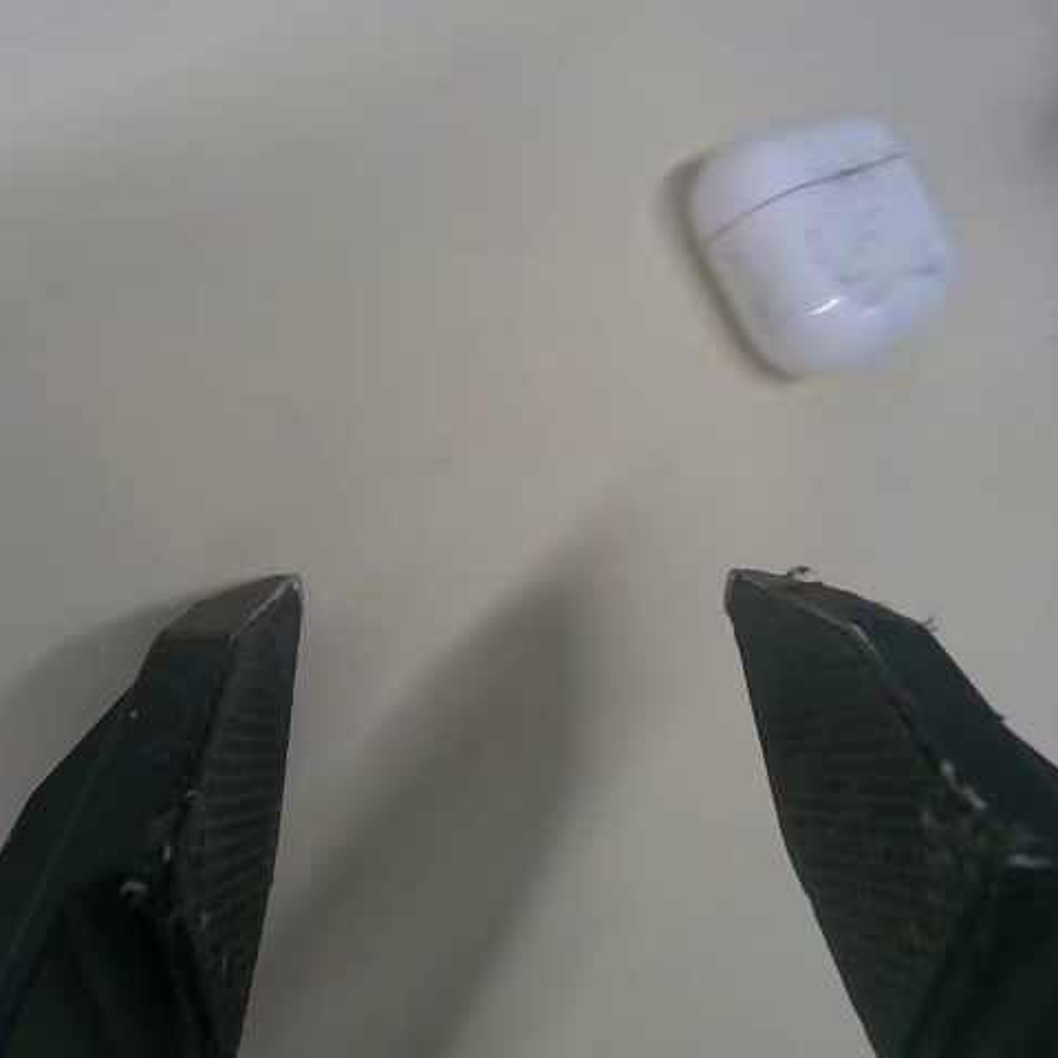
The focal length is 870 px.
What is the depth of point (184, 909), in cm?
6.0
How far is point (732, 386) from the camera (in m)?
0.150
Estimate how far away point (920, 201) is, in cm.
16.3
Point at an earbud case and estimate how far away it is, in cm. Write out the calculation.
Pixel: (821, 239)
Edge pixels: (768, 131), (876, 356)
Span in the image = sqrt((876 - 768)**2 + (356 - 131)**2) = 250 px
Actual span ~ 4.5 cm
Depth = focal length * actual span / span in the image = 870 * 4.5 / 250 = 15.7 cm
